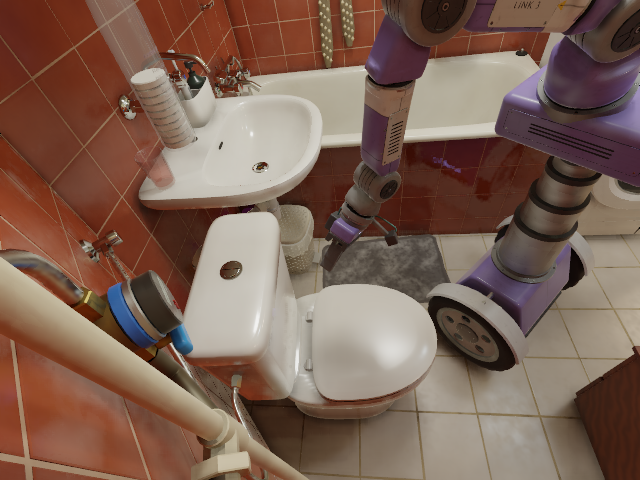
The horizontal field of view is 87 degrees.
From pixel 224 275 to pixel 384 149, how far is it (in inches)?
16.31

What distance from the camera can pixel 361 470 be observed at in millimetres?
1124

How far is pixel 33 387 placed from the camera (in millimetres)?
253

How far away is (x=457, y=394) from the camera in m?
1.24

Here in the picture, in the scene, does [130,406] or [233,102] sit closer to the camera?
[130,406]

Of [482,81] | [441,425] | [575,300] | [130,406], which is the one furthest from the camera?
[482,81]

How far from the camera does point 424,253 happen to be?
165.1 cm

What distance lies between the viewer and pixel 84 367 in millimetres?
198

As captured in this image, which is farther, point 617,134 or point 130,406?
point 617,134

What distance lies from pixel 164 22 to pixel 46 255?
98.2cm

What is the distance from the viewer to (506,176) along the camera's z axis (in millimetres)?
1419

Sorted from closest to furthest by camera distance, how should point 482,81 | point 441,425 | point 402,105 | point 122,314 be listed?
point 122,314, point 402,105, point 441,425, point 482,81

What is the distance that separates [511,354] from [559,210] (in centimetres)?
47.9

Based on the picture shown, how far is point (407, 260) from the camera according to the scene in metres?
1.64

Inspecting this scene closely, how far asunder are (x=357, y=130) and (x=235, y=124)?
3.027 feet

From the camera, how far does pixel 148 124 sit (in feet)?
3.25

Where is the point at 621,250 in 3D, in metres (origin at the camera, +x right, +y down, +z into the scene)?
(1.378, 0.048, 1.538)

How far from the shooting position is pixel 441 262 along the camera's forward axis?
5.245ft

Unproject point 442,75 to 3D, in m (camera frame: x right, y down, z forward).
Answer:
(0.615, -0.826, 1.689)

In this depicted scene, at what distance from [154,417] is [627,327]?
1673 mm

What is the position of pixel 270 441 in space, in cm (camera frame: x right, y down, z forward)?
(-17.8, 72.5, 121.2)

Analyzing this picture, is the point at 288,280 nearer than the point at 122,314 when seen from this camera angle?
No

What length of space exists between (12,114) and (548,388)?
5.532ft
